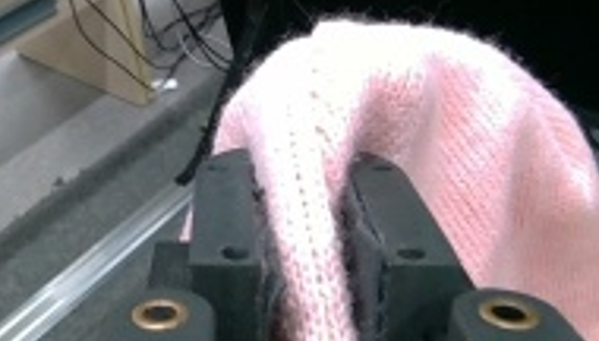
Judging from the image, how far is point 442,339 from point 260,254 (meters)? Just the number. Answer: 0.02
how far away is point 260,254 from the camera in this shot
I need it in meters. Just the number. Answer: 0.08
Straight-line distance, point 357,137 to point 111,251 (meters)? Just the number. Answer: 1.31
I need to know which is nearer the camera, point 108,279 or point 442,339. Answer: point 442,339
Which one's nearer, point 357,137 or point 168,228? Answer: point 357,137
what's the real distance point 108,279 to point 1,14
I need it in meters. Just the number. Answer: 0.58
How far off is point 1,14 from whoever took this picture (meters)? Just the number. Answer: 1.33
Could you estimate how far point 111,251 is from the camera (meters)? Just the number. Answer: 1.35
